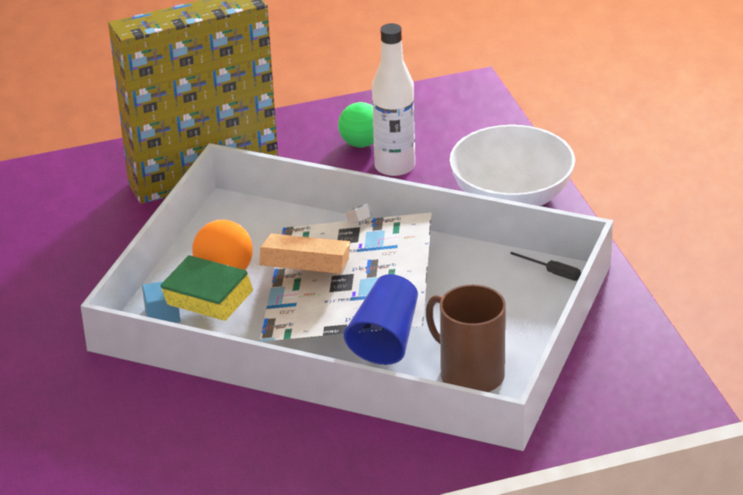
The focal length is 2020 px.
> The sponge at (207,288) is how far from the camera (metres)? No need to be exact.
2.6
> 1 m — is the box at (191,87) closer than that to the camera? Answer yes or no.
No.
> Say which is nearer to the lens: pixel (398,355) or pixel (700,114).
pixel (398,355)
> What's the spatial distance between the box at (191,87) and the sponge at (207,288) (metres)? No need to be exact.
0.4
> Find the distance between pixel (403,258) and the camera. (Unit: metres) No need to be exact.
2.7
